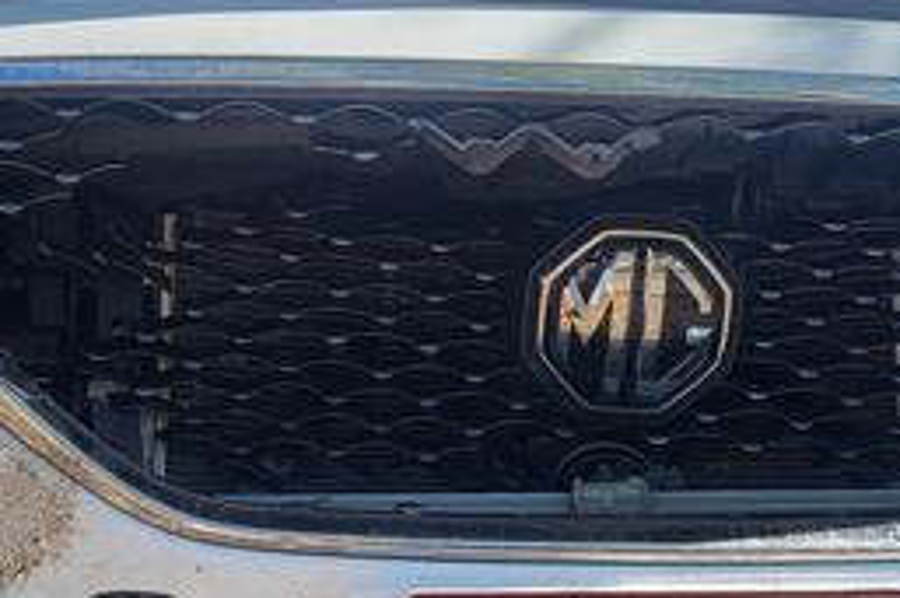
Would the mg logo badge go between two walls 0.2 m apart?

Yes

Based on this photo, what's the distance between the mg logo badge near [632, 319] and the car front end near [386, 449]? I need it in metres. A rough figure will do. Number only.

0.2

How far is the car front end from me, looking through this camera? I need it in metres. A rough figure will do. Number only.

1.5

